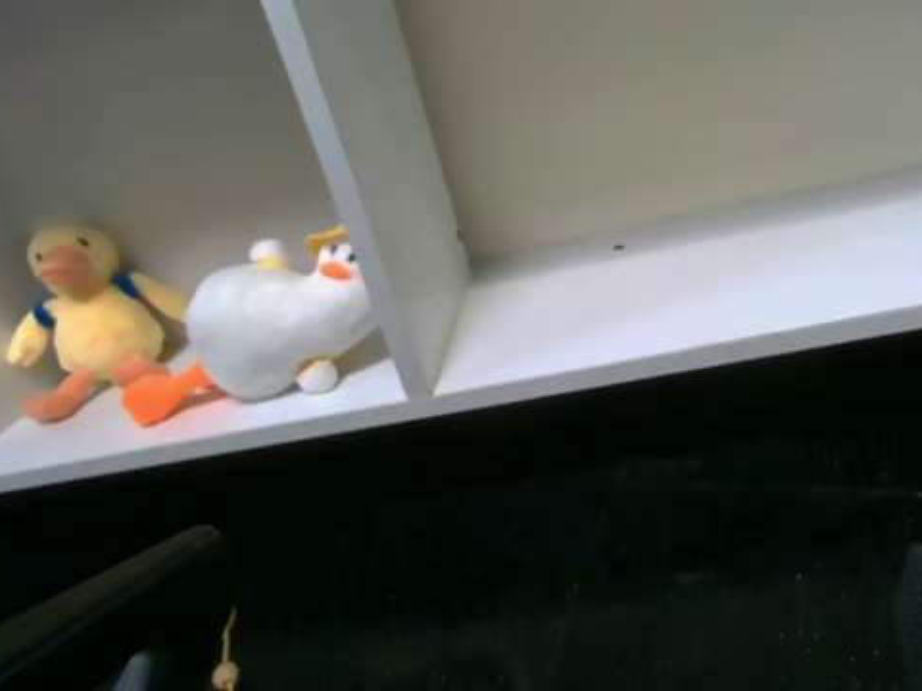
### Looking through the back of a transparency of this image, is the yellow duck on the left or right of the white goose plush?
right

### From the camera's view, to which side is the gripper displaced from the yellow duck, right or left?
right

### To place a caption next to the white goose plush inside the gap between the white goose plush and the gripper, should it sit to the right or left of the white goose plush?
right

